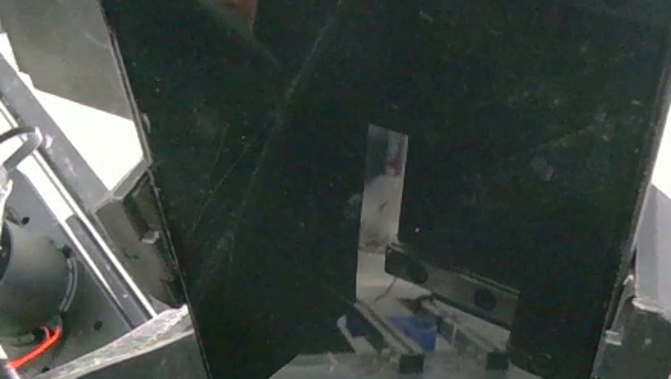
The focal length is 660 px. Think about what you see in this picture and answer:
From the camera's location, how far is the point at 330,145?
0.087 metres

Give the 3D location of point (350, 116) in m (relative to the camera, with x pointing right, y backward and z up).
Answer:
(0.002, -0.084, 0.009)

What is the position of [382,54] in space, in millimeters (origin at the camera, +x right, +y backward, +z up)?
(6, -78, 16)

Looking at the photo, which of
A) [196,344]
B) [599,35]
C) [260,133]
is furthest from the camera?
[196,344]

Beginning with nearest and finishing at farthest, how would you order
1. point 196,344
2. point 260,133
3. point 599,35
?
point 599,35
point 260,133
point 196,344

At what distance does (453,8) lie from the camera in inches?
2.84

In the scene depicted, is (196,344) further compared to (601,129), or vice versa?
(196,344)

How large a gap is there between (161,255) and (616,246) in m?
0.067

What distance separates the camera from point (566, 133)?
7.6cm

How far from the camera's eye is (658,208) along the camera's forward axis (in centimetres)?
9.7

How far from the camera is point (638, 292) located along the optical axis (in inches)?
3.29

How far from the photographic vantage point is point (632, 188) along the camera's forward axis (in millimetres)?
76

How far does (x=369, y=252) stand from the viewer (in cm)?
9.5

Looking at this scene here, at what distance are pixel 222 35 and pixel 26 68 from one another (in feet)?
0.273

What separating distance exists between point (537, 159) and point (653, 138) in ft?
0.044

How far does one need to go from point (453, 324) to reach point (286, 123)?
38mm

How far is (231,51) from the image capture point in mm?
84

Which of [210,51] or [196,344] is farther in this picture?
[196,344]

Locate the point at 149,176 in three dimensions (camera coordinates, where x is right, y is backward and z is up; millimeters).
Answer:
(-27, -101, 2)

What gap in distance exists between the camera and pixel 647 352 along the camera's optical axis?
0.081 meters

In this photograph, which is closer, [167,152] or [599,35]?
[599,35]

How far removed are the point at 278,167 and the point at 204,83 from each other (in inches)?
0.57
